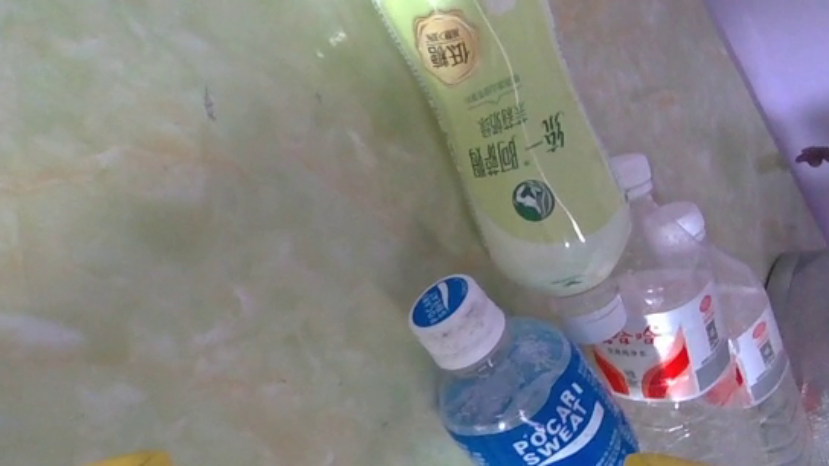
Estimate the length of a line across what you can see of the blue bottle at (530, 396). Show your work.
Actual size ≈ 5.8 cm
Endpoints: (465, 451), (581, 354)
Size in pixels = √((581 - 465)² + (451 - 354)²) = 151 px
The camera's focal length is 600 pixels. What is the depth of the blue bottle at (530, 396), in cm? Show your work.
Depth = focal length × actual size / size in pixels = 600 × 5.8 / 151 = 23.0 cm
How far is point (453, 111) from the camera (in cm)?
22.7
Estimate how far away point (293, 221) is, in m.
0.214
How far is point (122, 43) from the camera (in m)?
0.179
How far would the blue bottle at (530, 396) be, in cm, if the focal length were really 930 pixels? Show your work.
Depth = focal length × actual size / size in pixels = 930 × 5.8 / 151 = 35.7 cm
